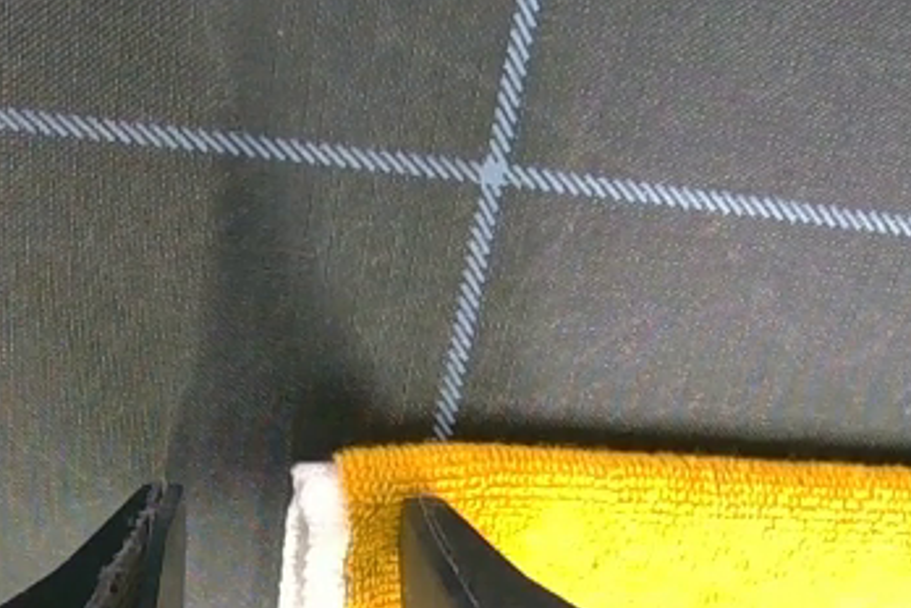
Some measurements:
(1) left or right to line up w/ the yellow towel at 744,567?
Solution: Looks like right.
